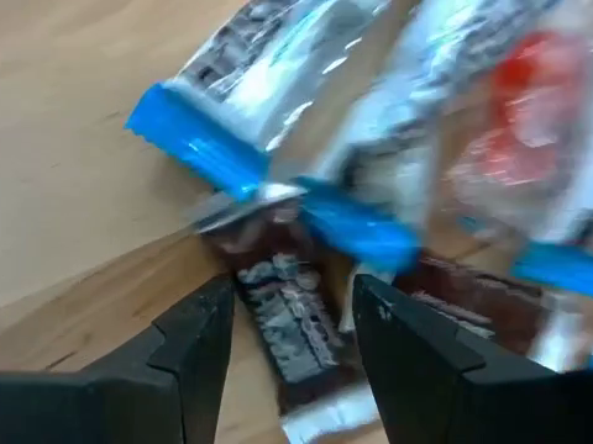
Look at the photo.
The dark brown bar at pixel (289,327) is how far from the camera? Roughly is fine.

4 in

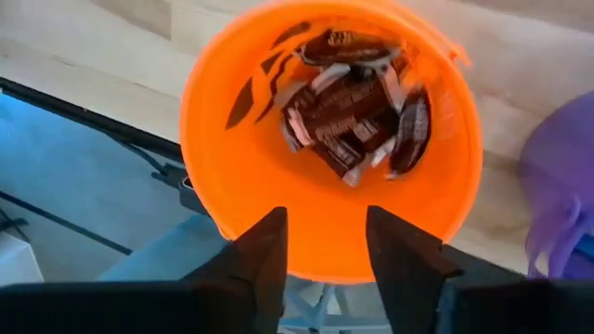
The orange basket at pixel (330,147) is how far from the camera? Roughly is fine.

9 in

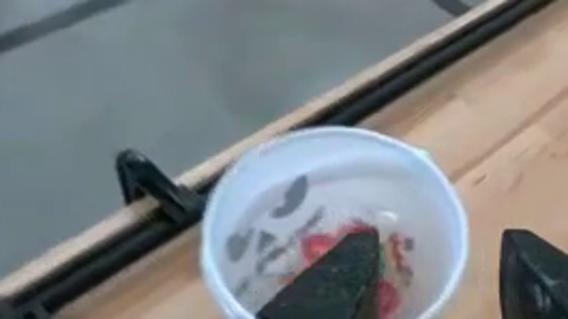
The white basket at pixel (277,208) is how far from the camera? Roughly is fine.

18 in

